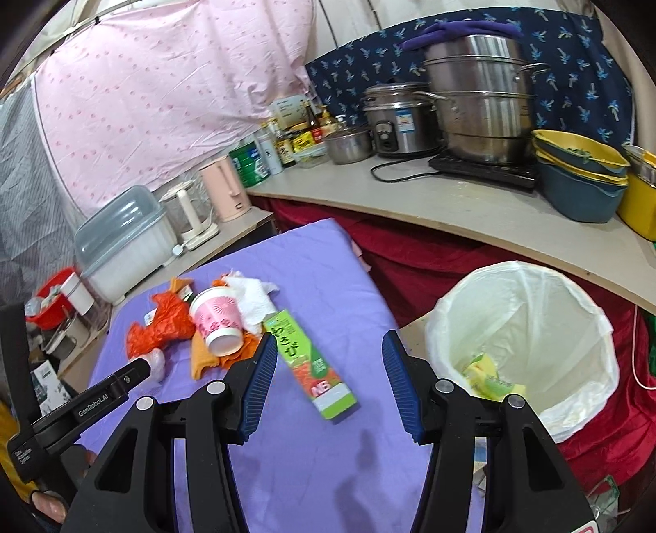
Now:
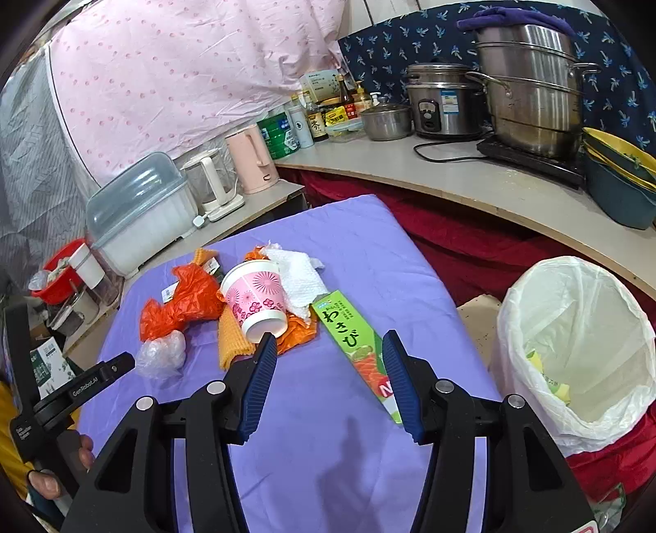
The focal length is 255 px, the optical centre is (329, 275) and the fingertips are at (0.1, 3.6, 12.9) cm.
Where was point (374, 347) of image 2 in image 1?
[309, 356]
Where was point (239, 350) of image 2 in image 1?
[205, 363]
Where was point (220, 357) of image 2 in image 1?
[192, 370]
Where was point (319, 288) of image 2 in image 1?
[268, 309]
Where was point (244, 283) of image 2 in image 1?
[207, 307]
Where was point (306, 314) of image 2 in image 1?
[258, 330]
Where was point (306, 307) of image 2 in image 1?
[258, 325]
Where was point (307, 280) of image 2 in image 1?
[258, 302]
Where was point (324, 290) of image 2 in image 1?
[273, 309]
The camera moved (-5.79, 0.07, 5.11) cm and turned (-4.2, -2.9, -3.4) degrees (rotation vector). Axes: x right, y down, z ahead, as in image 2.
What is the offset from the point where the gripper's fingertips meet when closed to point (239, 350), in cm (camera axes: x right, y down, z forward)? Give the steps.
Match in image 1: (205, 363)
Lens distortion: too large to triangulate
Depth ≈ 27.8 cm
Right of the camera ≈ -10.7 cm
Down from the camera ≈ 8.9 cm
From the fingertips = (right, down, depth) − fingertips = (-10.7, 8.9, 27.8) − (0.1, 3.6, 12.9) = (-10.8, 5.3, 14.9) cm
Between the fingers? no
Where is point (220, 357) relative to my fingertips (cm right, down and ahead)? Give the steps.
Match in image 1: (192, 370)
Lens distortion: too large to triangulate
Depth ≈ 29.0 cm
Right of the camera ≈ -13.9 cm
Down from the camera ≈ 10.3 cm
From the fingertips = (right, down, depth) − fingertips = (-13.9, 10.3, 29.0) − (0.1, 3.6, 12.9) = (-14.0, 6.7, 16.1) cm
Between the fingers? no
